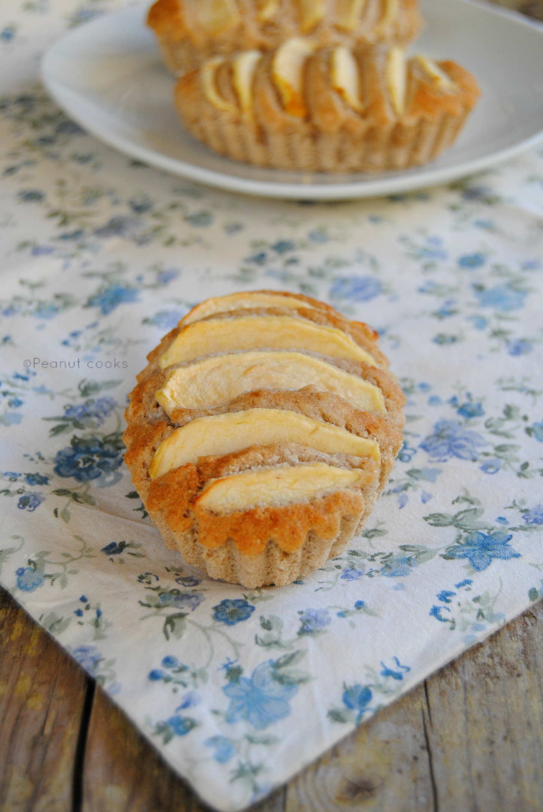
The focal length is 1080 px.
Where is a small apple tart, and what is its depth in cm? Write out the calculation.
Position in the image: (326, 108)
Edge pixels: (175, 103), (470, 108)
Span in pixels = sqrt((470 - 175)**2 + (108 - 103)**2) = 295 px
Actual span ~ 10.6 cm
Depth = focal length * actual span / span in pixels = 1080 * 10.6 / 295 = 38.8 cm
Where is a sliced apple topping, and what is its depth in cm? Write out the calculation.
Position in the image: (261, 376)
Edge pixels: (165, 381), (380, 390)
Span in pixels = sqrt((380 - 165)**2 + (390 - 381)**2) = 215 px
Actual span ~ 5.4 cm
Depth = focal length * actual span / span in pixels = 1080 * 5.4 / 215 = 27.1 cm
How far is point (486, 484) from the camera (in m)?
0.294
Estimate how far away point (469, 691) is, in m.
0.250
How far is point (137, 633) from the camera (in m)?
0.252
